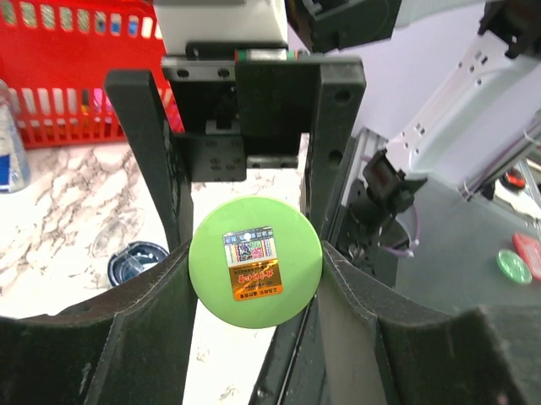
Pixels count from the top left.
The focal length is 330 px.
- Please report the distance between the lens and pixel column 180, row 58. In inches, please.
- 6.2 inches.
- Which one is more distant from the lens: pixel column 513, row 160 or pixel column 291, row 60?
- Farther: pixel column 513, row 160
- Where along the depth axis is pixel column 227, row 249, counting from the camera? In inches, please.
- It's about 4.7 inches away.
